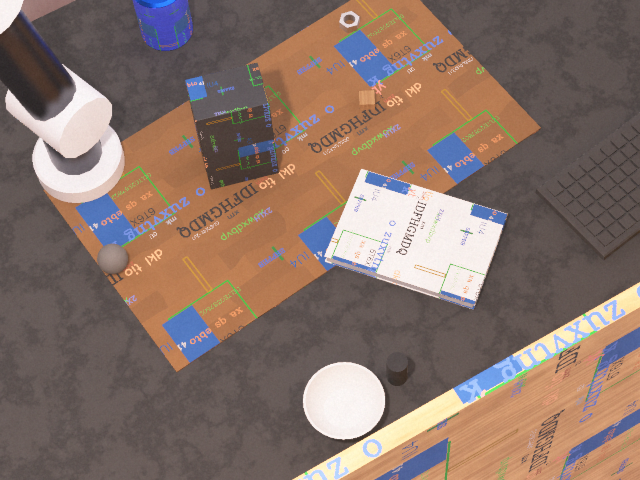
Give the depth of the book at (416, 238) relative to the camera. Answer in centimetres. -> 188
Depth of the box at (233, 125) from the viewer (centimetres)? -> 182
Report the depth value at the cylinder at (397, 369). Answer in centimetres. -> 177
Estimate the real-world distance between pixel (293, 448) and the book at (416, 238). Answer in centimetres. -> 32
